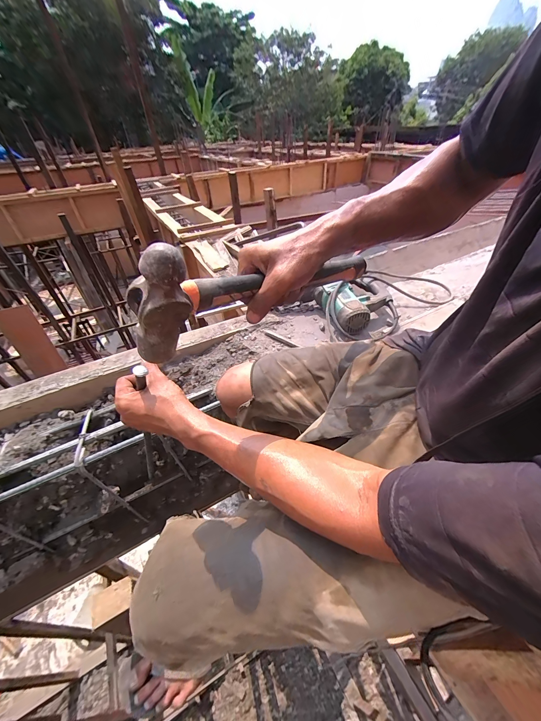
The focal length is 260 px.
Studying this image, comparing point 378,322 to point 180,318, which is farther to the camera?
point 378,322

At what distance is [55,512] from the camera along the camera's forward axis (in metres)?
0.563

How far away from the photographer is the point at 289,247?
0.937ft

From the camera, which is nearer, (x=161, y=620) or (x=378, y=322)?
(x=161, y=620)

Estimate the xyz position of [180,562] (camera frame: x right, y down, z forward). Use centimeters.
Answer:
(-9.6, 21.5, 28.1)

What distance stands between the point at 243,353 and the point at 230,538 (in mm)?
442

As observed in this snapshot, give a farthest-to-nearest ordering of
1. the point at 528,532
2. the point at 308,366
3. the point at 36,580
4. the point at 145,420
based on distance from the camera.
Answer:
the point at 36,580, the point at 308,366, the point at 145,420, the point at 528,532

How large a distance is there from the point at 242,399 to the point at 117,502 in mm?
406

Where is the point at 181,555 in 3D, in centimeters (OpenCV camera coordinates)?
(-9.7, 21.2, 28.6)

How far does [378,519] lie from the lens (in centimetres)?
20.6

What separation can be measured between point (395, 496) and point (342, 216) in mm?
283

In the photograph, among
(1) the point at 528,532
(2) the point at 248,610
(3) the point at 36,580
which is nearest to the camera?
(1) the point at 528,532

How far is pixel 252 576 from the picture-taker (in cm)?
25.6

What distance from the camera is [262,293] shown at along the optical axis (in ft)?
0.937

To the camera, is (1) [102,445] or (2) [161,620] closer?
(2) [161,620]

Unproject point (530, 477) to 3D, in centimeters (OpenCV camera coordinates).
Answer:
(13.5, 6.1, 13.7)

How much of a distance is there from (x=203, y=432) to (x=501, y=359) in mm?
293

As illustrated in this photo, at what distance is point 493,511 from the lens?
0.139 m

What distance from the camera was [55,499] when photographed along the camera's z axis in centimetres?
55.2

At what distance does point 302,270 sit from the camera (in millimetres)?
284

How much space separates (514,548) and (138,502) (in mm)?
719

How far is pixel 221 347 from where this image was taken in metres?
0.698

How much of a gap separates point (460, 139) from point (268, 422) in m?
0.496
